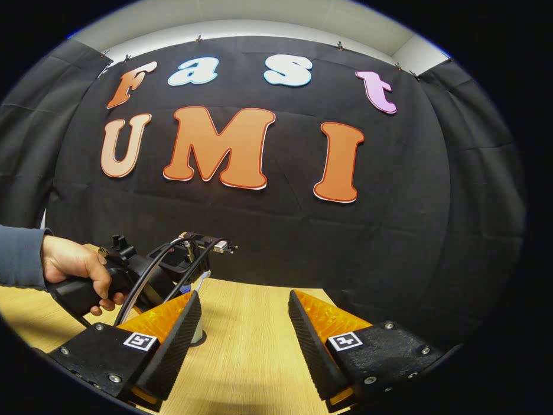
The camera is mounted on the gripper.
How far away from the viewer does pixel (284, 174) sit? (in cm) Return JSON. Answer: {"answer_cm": 56.7}
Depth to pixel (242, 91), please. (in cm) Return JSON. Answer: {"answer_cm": 54.1}
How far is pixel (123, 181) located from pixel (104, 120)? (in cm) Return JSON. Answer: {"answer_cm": 42.1}
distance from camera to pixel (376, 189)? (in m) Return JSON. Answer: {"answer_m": 0.586}
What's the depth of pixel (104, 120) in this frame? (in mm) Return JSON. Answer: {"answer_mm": 504}
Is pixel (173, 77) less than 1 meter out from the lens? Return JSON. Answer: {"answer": true}
